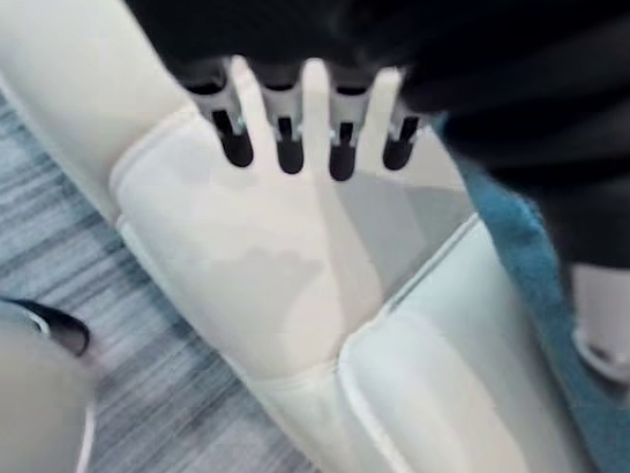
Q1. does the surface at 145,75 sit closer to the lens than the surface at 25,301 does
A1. Yes.

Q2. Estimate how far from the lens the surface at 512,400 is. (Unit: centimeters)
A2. 21.3 cm or so.

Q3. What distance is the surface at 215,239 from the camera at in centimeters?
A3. 25.9 cm or so.

